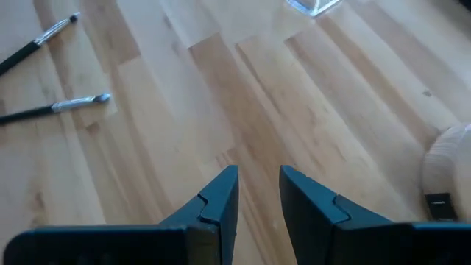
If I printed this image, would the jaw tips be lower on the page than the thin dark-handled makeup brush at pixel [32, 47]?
yes

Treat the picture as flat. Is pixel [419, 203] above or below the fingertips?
below

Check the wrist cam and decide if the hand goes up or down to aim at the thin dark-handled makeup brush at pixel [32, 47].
up

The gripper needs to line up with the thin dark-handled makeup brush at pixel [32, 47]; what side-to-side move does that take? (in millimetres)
236 mm to the left

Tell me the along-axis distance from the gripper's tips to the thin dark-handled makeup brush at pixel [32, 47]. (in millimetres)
177 mm

